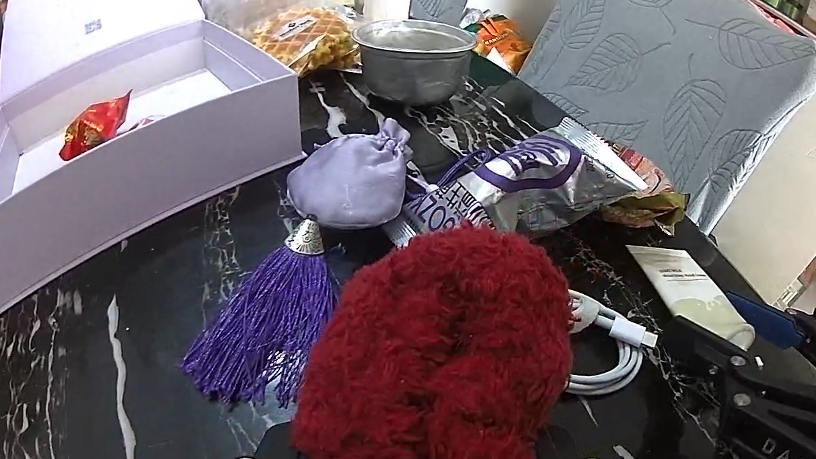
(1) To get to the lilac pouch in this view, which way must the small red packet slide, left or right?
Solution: right
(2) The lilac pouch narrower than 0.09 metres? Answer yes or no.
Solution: yes
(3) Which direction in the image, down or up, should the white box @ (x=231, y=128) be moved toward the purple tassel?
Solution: down
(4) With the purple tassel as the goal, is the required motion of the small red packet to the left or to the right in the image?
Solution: right
